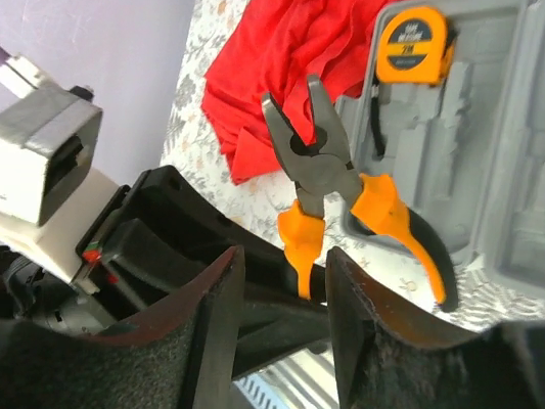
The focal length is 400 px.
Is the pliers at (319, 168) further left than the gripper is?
Nope.
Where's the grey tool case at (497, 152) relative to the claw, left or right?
Right.
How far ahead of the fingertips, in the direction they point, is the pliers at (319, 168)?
Approx. 1.2in.
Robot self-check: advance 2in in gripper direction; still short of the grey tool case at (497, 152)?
Yep.
